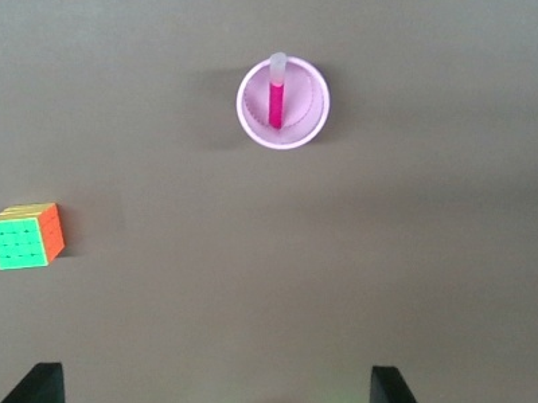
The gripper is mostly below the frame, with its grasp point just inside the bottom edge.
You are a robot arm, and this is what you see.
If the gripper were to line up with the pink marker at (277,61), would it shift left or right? right
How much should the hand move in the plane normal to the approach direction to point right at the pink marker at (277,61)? right: 0.035 metres and up: 0.164 metres
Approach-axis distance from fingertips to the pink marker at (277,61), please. approx. 0.336 metres
